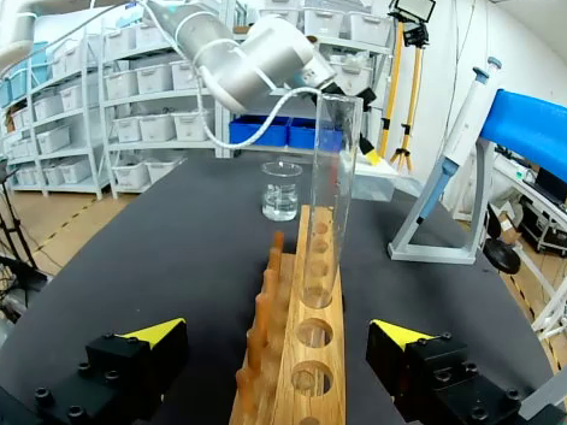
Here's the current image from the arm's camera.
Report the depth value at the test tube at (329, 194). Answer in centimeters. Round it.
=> 12 centimeters.
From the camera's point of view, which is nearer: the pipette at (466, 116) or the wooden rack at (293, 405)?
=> It's the wooden rack.
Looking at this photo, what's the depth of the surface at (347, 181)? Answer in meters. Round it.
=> Somewhere near 0.12 meters.
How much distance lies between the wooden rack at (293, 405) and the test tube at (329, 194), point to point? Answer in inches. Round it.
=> About 4 inches.
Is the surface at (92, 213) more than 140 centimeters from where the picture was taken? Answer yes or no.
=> yes
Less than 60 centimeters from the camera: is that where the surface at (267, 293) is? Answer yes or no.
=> yes
